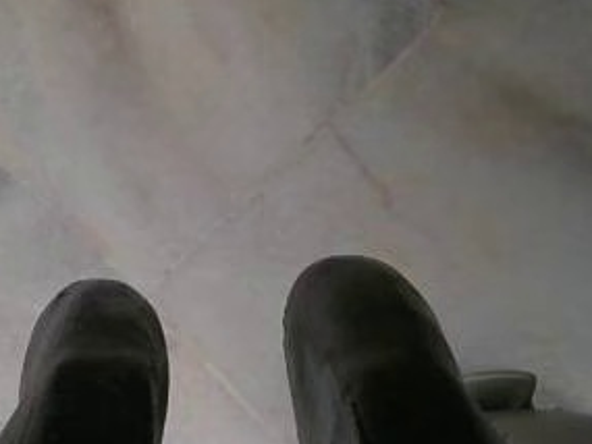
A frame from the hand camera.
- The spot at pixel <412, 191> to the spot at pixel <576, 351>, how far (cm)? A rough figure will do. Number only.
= 17
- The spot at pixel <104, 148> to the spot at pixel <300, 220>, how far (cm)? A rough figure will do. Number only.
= 16
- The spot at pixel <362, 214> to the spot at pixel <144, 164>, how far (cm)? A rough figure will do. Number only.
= 17
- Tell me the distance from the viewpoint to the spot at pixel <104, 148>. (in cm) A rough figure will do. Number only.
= 63
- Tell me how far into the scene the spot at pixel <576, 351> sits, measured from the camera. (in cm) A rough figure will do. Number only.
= 65
